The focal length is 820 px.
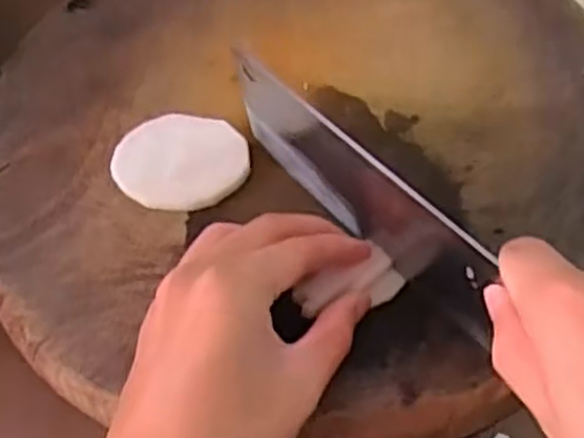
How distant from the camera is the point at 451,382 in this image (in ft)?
1.152

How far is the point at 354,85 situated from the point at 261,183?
82mm

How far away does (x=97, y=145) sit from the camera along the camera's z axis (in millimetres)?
443

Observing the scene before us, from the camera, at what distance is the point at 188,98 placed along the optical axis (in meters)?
0.455

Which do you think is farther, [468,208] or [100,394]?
[468,208]

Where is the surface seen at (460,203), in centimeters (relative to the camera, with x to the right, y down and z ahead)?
(8.3, -0.8, 40.5)

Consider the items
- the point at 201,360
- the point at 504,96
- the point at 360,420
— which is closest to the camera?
the point at 201,360

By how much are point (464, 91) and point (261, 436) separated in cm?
23.9

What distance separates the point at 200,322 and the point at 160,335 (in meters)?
0.020

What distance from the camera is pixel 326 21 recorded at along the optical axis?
48.8 centimetres

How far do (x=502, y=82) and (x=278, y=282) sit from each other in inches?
8.07

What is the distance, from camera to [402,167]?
41.8 cm

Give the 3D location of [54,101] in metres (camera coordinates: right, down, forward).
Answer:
(-0.135, -0.067, 0.463)

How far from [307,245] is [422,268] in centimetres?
7.0

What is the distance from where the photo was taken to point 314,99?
17.54 inches

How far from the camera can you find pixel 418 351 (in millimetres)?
362

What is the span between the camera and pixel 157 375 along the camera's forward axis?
0.306 meters

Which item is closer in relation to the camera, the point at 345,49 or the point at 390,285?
the point at 390,285

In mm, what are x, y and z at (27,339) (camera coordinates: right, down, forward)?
(-122, 56, 379)

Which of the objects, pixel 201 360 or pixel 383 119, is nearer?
pixel 201 360

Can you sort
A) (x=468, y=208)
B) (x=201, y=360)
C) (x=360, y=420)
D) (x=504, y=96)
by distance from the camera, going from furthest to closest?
(x=504, y=96)
(x=468, y=208)
(x=360, y=420)
(x=201, y=360)

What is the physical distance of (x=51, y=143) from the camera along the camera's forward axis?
44.5 centimetres

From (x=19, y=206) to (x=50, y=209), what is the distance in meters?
0.017
